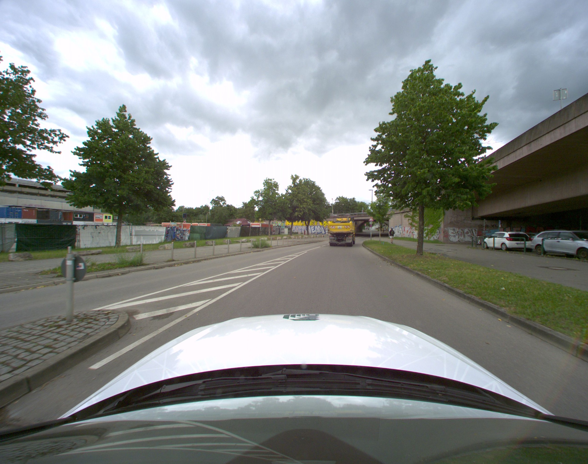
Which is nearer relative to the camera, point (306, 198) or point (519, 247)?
point (519, 247)

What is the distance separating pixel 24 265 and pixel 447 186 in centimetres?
1823

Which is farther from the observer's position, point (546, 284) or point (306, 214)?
point (306, 214)

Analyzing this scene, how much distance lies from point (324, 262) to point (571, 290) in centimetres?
797

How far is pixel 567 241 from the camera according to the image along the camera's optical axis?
1172 centimetres

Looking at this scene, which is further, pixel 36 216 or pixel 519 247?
pixel 36 216

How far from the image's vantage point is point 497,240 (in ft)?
56.2

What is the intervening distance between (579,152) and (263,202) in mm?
32727

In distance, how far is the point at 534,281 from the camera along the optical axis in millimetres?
5558

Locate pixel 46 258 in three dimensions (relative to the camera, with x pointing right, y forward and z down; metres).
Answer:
(-11.96, 10.46, 1.32)

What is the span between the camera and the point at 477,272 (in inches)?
276

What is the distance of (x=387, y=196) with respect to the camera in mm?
11204

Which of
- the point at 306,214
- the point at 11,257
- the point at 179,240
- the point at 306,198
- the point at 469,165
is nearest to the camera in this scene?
the point at 469,165

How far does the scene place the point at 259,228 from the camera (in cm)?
4289

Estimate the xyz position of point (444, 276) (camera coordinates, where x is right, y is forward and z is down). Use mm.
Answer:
(4285, 6446, 1329)

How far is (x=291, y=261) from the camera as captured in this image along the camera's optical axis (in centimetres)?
1137

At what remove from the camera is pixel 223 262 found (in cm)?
1129

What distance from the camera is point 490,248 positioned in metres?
17.1

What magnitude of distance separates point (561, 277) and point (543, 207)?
62.7 feet

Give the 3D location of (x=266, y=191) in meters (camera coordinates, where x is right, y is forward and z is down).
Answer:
(-5.21, 36.07, -6.33)

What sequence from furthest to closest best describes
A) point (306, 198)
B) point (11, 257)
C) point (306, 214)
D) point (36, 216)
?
point (36, 216)
point (306, 198)
point (306, 214)
point (11, 257)

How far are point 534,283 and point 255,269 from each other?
8.34m

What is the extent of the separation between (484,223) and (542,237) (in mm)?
15441
